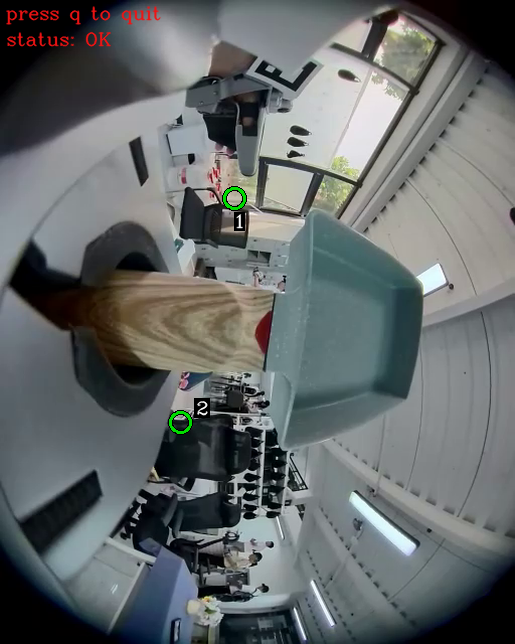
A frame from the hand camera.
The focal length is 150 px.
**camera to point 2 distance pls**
0.94 m

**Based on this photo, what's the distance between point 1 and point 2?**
3.51 m

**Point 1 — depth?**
2.48 m

